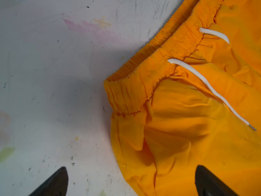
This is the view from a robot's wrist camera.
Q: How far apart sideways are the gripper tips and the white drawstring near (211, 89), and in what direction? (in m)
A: Right: 0.120 m
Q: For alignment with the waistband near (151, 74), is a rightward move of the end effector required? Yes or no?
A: Yes
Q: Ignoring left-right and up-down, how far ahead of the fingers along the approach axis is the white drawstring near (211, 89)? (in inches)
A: Approximately 4.4 in
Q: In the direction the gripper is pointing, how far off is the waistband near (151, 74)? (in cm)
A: Approximately 9.7 cm
